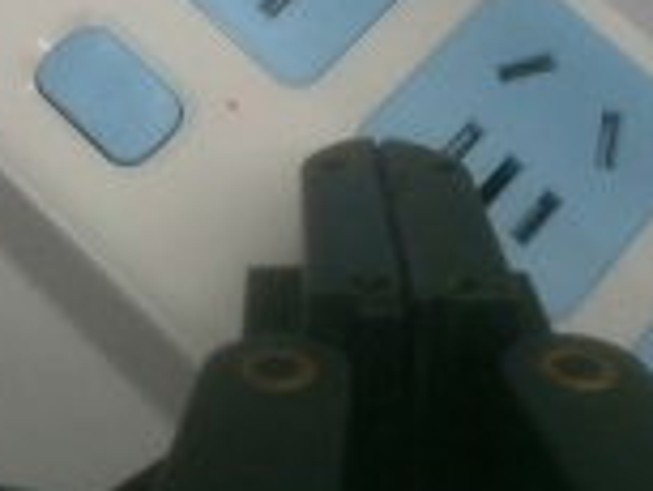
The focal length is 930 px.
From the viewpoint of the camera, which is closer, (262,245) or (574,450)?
(574,450)

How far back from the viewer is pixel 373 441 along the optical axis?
8.1cm

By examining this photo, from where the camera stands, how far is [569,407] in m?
0.07

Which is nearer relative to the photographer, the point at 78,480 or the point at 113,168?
the point at 113,168

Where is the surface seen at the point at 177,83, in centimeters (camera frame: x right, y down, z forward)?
(-1.8, -2.0, 11.2)

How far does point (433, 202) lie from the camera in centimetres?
8.8

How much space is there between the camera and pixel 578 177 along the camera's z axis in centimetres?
11.6

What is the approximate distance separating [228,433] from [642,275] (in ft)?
0.22

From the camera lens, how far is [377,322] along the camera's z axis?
77 mm

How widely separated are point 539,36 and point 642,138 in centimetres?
1.8

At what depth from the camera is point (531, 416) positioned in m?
0.07

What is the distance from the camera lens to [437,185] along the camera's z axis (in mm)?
91

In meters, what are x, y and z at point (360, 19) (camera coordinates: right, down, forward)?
(0.004, -0.029, 0.116)

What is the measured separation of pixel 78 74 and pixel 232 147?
0.02 meters

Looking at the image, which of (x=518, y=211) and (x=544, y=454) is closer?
(x=544, y=454)

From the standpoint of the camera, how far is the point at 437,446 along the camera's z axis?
82 millimetres
